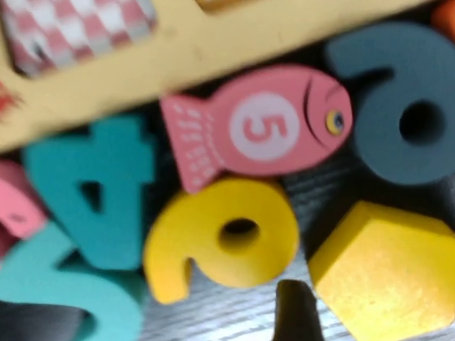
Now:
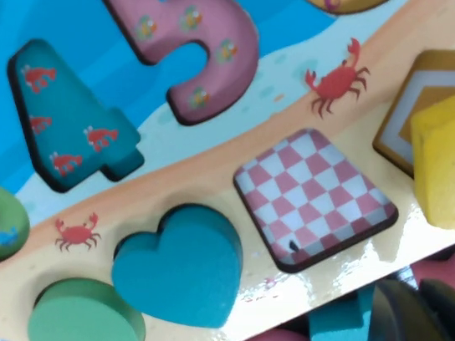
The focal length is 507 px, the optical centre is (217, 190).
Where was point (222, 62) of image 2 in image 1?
out of view
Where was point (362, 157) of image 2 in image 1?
out of view
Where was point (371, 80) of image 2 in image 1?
out of view
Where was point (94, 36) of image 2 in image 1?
out of view
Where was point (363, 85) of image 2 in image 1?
out of view
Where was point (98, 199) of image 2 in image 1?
out of view
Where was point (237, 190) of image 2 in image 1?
out of view
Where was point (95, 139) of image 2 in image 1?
out of view
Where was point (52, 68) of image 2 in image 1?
out of view
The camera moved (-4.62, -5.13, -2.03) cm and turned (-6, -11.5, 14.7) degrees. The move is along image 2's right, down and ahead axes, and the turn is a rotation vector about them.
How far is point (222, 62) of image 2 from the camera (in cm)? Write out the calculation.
In image 1: out of view, so can't triangulate
Depth: about 11.5 cm
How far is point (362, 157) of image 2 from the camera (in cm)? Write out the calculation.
In image 1: out of view, so can't triangulate
Depth: about 12.2 cm
